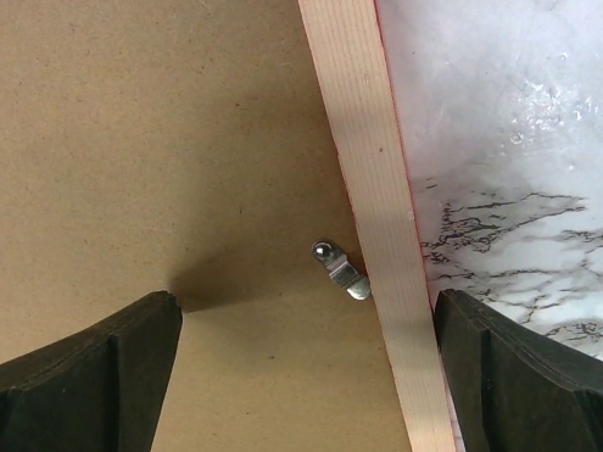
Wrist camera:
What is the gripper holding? Nothing seen between its fingertips is clearly gripped.
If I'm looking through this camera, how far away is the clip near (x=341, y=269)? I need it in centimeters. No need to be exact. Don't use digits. Fourteen centimetres.
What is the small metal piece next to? The small metal piece is next to a strip of light wood.
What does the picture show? Two black gripper fingers are over a brown board with a small metal piece and a light wooden edge, beside a white surface with dark marbled veins.
